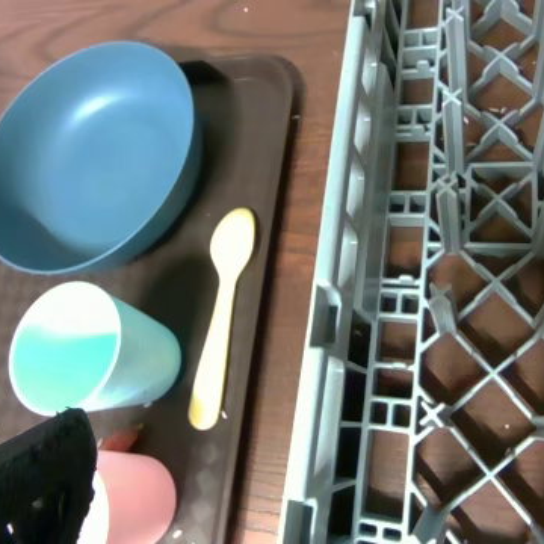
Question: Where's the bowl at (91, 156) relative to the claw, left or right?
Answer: left

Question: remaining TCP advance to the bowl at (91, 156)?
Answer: about 0.364 m

